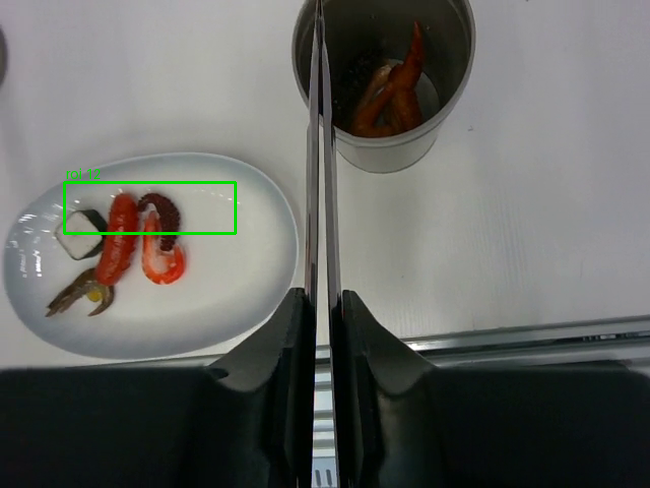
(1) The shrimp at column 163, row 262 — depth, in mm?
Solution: approximately 400 millimetres
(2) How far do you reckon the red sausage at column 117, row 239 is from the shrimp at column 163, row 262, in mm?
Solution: approximately 49 millimetres
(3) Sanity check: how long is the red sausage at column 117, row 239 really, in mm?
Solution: approximately 95 millimetres
